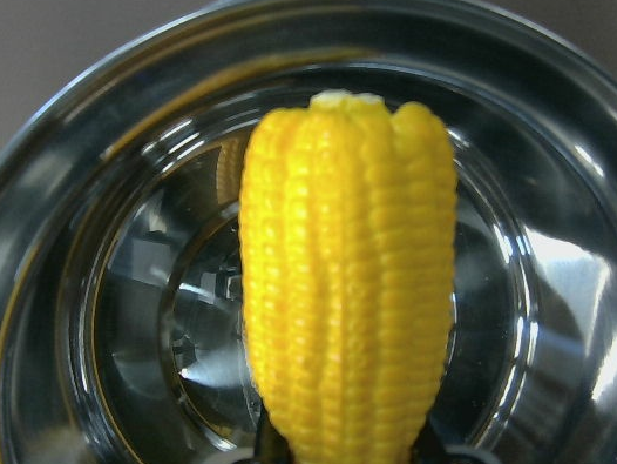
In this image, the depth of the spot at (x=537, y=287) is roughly 22.6 centimeters.
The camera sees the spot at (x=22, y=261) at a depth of 14.9 centimeters.
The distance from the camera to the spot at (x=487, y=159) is 20.2 centimeters.
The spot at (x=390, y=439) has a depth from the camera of 12.5 centimeters.
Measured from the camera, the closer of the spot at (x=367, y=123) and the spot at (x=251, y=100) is the spot at (x=367, y=123).
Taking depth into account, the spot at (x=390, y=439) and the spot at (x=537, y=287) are 12.9 centimeters apart.
